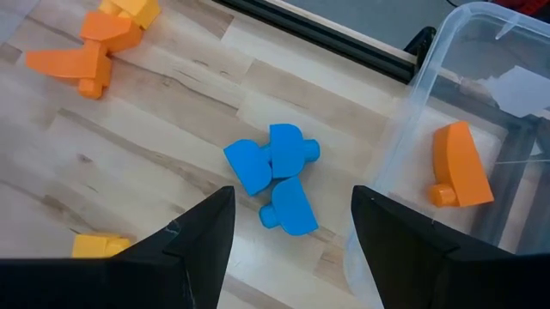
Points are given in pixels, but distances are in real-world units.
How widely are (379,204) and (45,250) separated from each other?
424 millimetres

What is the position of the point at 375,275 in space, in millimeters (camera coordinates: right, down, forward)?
(33, 40, 90)

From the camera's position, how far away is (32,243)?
348mm

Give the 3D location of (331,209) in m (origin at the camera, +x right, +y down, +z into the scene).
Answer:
(0.071, 0.071, 0.346)

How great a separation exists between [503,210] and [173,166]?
403 mm

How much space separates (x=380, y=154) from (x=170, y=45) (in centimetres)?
32.0

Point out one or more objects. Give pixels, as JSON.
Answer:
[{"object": "clear bin", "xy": [481, 112]}]

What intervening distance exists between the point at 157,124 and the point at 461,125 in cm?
37.7

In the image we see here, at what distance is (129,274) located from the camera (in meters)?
0.039

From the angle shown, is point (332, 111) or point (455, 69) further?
point (332, 111)

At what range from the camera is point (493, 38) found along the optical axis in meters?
0.238

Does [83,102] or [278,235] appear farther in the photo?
[83,102]

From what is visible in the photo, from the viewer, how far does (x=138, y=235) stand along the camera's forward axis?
346 mm

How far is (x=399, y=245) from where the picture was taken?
75 millimetres

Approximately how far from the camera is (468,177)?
12.36 inches

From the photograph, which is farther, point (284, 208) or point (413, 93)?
point (284, 208)

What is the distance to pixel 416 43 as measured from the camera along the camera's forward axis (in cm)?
37.7

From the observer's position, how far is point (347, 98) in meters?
0.369
